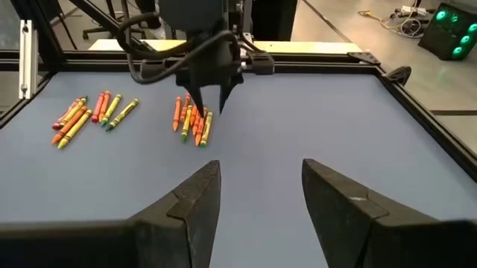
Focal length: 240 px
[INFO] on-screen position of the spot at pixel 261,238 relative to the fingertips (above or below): Below
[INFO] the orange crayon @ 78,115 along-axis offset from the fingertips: 297 mm
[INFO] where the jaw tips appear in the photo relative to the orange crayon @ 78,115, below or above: Below
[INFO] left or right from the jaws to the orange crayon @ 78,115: Left
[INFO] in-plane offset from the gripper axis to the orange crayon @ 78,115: 282 mm left and 61 mm down
